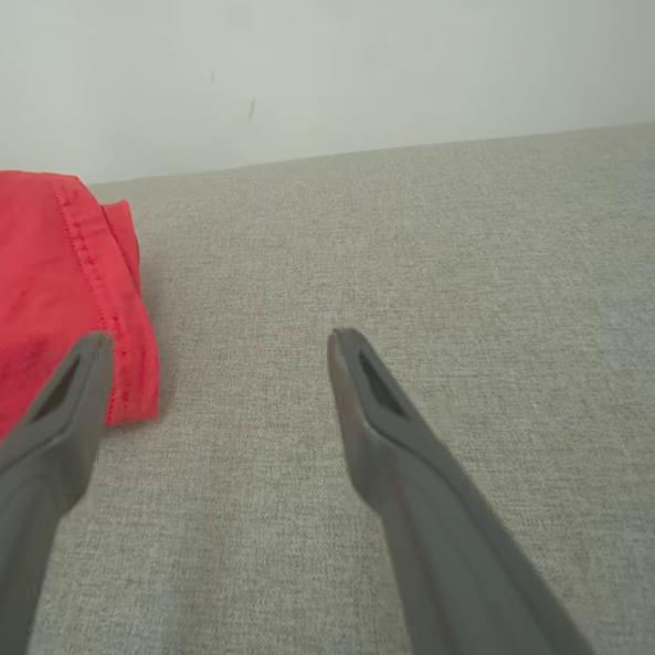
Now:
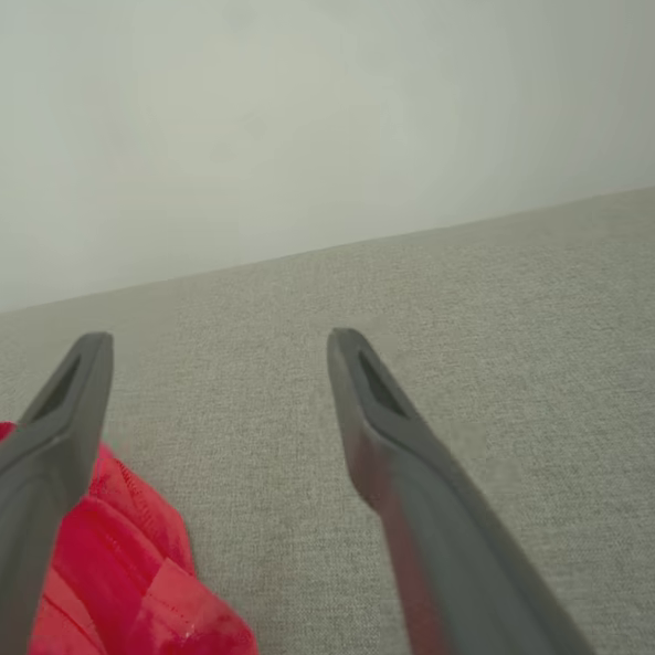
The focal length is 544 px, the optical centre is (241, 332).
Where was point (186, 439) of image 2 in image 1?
[190, 340]
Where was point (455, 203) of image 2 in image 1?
[501, 119]
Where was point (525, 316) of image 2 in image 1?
[595, 235]
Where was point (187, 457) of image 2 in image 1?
[191, 361]
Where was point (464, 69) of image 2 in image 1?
out of view
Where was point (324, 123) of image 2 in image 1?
[367, 8]
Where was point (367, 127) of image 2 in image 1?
[415, 18]
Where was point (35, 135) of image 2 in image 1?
out of view
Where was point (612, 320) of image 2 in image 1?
out of view
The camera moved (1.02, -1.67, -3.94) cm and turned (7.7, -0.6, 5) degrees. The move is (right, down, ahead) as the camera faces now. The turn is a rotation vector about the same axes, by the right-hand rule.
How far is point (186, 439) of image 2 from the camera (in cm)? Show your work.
Match in image 1: (190, 340)
Lens distortion: small
With the camera's turn undone = (190, 340) rotated by (-7.7, 0.6, -5) degrees = (199, 418)
Disparity in y = 418 - 439 = -21 px
Pixels from centre = 418 - 332 = 86 px
Depth = (focal length · move down - pixels from centre · move ahead) / disparity = (544 · (-1.67) - 86 · (-3.94)) / (-21) = (-908.48 - (-338.84)) / (-21) = -569.64 / (-21) = 27.1 cm
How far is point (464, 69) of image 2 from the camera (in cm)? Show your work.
Match in image 1: out of view, so can't triangulate
Depth by eye ≈ 50.0 cm
